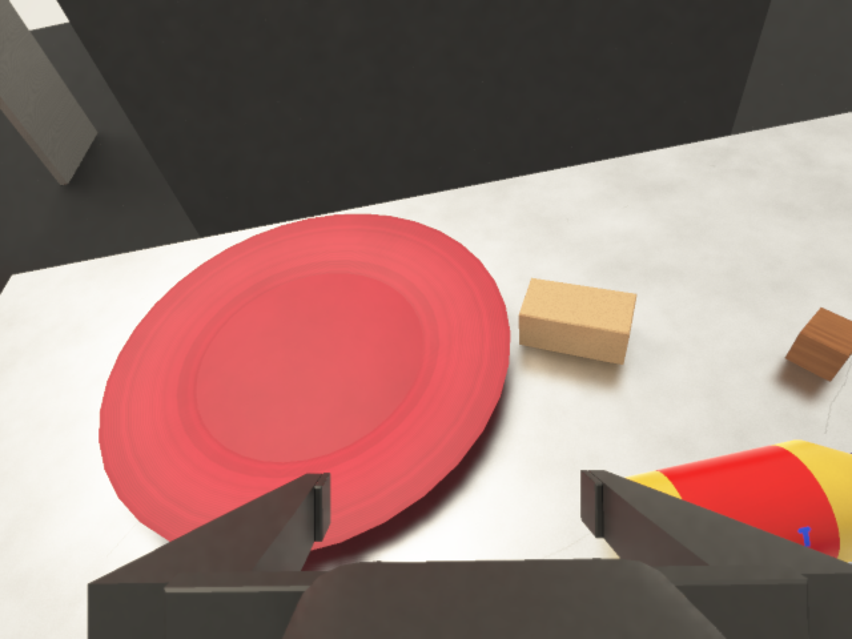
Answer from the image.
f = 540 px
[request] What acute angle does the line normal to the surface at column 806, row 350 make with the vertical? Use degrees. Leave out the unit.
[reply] 90
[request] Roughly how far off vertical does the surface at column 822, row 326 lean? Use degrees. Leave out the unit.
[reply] 90
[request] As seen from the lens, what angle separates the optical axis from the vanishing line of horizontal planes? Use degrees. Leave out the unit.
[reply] 48
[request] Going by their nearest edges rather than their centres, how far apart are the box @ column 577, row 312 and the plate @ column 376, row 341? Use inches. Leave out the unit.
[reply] 0.2
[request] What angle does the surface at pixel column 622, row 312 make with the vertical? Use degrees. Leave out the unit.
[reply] 90
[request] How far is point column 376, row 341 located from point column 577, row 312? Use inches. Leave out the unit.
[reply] 5.1
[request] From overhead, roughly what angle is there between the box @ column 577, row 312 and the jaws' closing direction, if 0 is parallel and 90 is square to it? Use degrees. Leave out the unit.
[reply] 22
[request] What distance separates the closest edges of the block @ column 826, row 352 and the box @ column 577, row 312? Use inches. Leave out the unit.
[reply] 3.3
